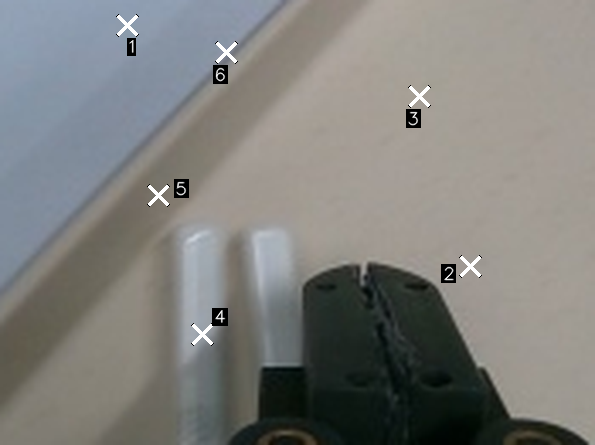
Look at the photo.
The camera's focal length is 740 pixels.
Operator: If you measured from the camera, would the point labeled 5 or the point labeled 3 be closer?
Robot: The point labeled 5
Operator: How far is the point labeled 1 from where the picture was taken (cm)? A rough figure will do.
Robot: 14 centimeters
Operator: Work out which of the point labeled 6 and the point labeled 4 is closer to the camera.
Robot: The point labeled 4
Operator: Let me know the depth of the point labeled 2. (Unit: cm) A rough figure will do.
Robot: 13 centimeters
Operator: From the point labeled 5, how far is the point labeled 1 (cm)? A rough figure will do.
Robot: 4 centimeters
